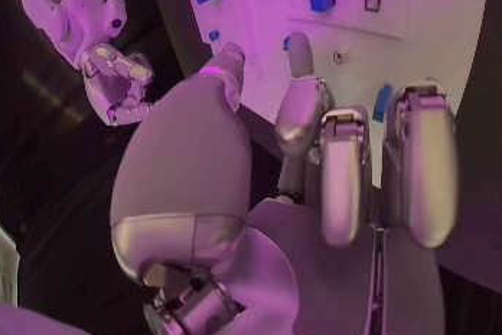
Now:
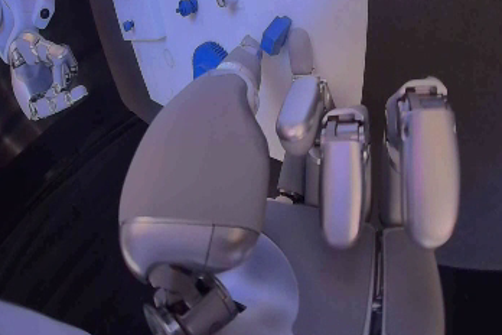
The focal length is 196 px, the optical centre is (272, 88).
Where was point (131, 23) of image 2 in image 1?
[217, 33]
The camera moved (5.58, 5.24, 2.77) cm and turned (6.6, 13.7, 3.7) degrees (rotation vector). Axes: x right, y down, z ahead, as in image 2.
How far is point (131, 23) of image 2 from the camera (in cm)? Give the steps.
Match in image 1: (217, 33)
Lens distortion: too large to triangulate
Estimated depth ≈ 24.6 cm
